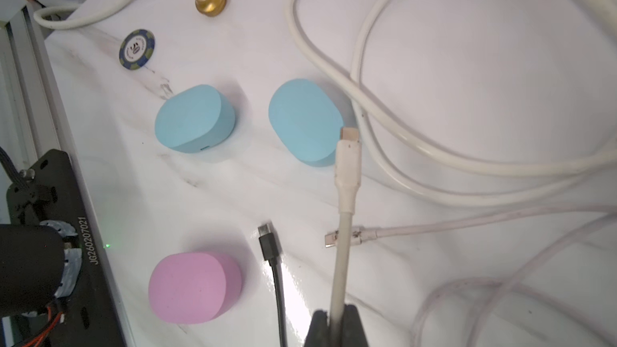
### Estimate depth: the pink earbud case at x=195, y=286. A rough figure will do.
17 centimeters.

### Along the viewing direction, how far away is the poker chip at x=136, y=50? A rough figure will do.
26 centimeters.

### Longest visible extent of the pink earbud case at x=195, y=286? A rough figure will do.
6 centimeters.

### Find the real distance, not the image one, between the pink earbud case at x=195, y=286 and the poker chip at x=136, y=50. A rough figure will do.
22 centimeters.

